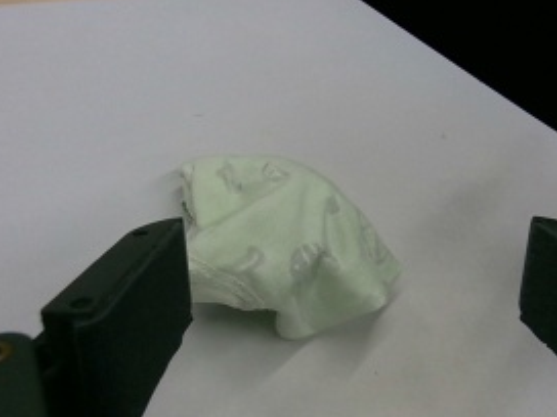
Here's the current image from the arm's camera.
From the viewpoint of this photo, the cloth @ x=283, y=242 is 19.9 cm away.
The camera sees the point at x=19, y=123 at a depth of 28.3 cm.
The depth of the point at x=263, y=244 is 19.7 cm.
Looking at the point at x=359, y=27 and the point at x=455, y=209, the one further back is the point at x=359, y=27.
The point at x=152, y=217 lies at roughly 25.8 cm from the camera.
Depth comparison of the point at x=93, y=201 and the point at x=306, y=29: the farther is the point at x=306, y=29.
The real-world distance between the point at x=152, y=217 and the cloth @ x=283, y=242 is approximately 9.4 cm.
